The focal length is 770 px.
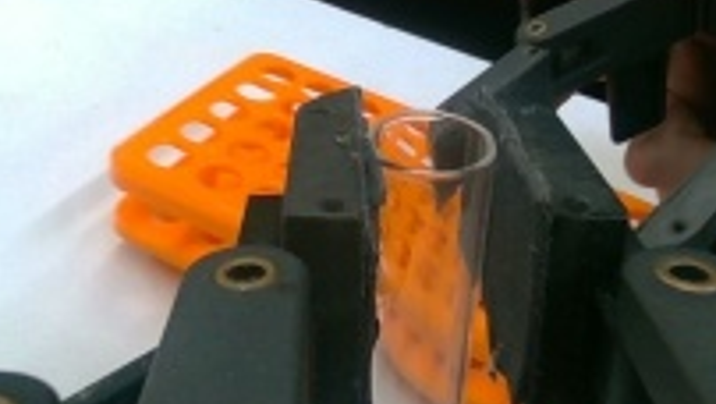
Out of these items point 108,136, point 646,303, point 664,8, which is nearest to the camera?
point 646,303

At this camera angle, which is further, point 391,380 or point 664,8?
point 664,8

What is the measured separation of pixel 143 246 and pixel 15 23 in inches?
8.97

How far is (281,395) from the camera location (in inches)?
2.35

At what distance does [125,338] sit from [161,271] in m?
0.038

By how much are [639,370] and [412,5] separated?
3.864 ft

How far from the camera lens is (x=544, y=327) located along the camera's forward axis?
8.4cm

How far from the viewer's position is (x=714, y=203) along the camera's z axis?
0.442 feet

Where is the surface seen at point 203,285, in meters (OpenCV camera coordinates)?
(-0.015, 0.008, 0.073)

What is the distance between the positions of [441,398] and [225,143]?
22.6 centimetres

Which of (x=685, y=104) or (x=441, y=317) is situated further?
(x=685, y=104)

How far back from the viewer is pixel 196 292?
0.071m

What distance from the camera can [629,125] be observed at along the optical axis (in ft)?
0.769

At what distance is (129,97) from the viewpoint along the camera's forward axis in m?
0.412

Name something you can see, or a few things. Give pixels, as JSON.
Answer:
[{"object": "clear glass test tube", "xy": [423, 306]}]

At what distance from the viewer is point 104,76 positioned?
424 mm

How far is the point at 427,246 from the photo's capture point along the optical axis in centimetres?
9.1

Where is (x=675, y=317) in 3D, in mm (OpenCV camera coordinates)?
(27, 10, 68)
